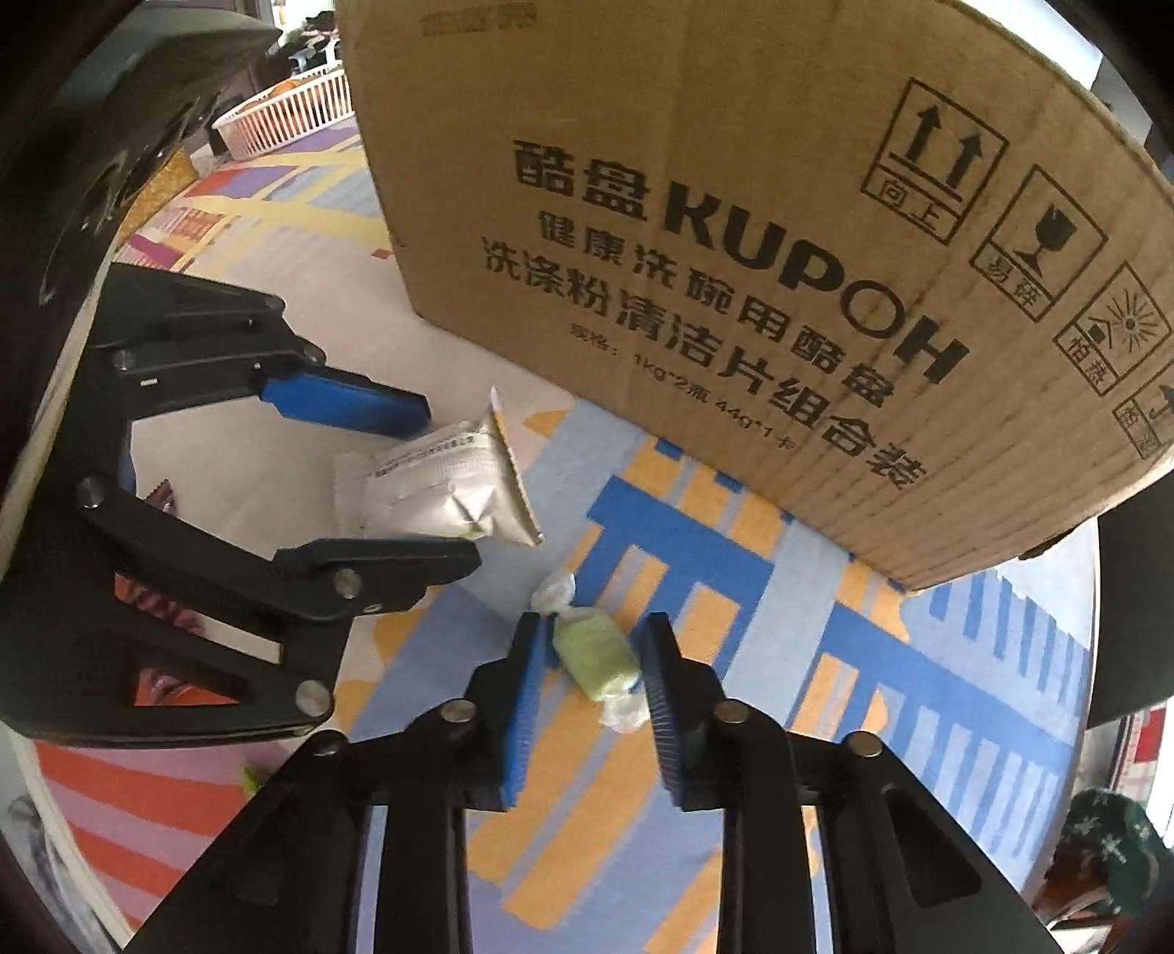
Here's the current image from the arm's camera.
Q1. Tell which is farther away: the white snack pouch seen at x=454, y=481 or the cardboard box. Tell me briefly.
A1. The white snack pouch is more distant.

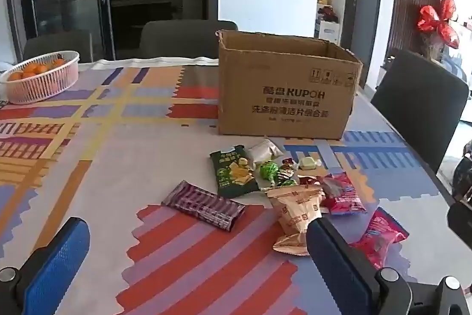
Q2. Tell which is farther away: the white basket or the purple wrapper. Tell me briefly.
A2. The white basket is more distant.

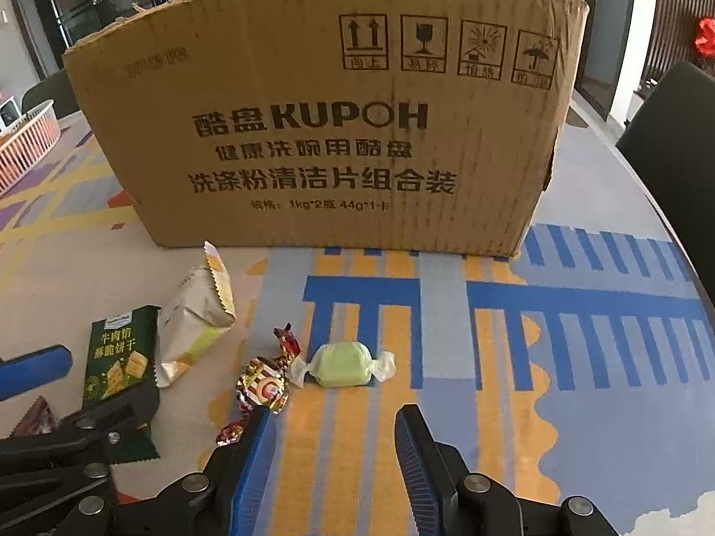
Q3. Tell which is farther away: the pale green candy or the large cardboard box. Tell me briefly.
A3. The pale green candy is more distant.

